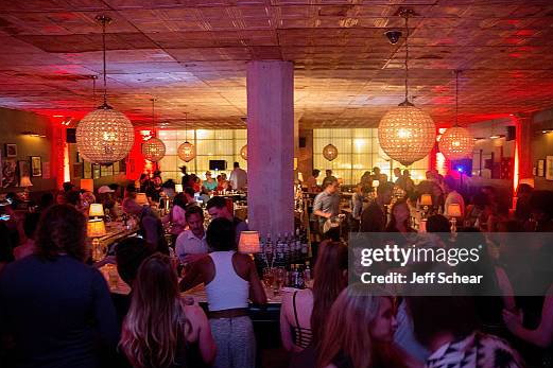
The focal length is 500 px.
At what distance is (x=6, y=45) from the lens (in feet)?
17.4

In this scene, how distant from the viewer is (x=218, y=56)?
590 cm

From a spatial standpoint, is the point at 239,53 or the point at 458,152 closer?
the point at 239,53

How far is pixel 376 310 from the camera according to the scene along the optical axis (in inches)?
78.9

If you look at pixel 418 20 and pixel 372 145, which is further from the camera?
pixel 372 145

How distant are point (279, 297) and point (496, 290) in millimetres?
1728

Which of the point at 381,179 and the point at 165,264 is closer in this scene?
the point at 165,264

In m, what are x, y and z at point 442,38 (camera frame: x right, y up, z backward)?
(1.68, 1.47, -5.08)

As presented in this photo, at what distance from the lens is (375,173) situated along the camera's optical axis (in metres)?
16.6

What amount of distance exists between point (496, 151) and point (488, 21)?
13.3m

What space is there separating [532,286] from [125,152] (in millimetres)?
3707

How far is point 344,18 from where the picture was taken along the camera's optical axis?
4.31 m

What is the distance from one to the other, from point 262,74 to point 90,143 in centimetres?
232

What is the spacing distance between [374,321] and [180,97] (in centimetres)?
845

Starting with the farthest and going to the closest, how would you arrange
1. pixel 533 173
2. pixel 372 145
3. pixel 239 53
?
pixel 372 145 > pixel 533 173 > pixel 239 53

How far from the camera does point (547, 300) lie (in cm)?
292

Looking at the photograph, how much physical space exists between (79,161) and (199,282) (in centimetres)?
1399

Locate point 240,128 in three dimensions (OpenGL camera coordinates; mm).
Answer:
(-1474, 2260, -20726)

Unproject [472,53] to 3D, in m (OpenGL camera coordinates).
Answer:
(2.30, 1.53, -5.86)

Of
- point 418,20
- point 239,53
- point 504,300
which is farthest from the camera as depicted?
point 239,53

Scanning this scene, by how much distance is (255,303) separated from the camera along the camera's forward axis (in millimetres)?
3929

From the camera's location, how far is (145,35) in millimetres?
4894

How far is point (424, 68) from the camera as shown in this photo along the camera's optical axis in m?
6.89
